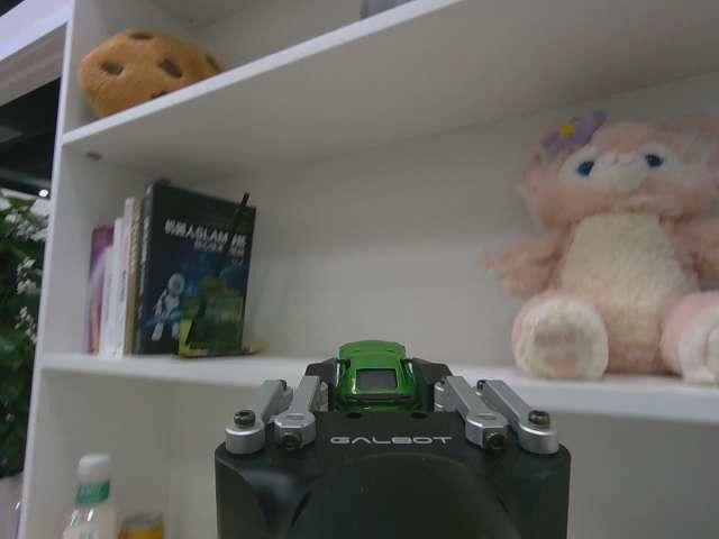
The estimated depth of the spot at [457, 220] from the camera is 60.5 centimetres.
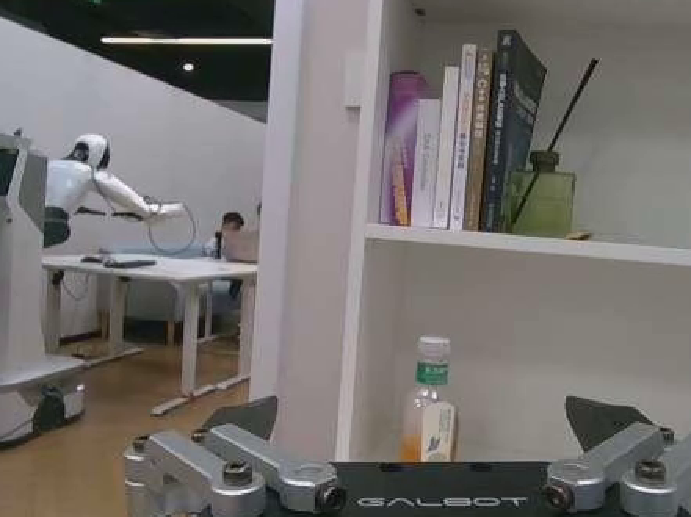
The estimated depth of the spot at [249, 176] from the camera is 632.9 centimetres.
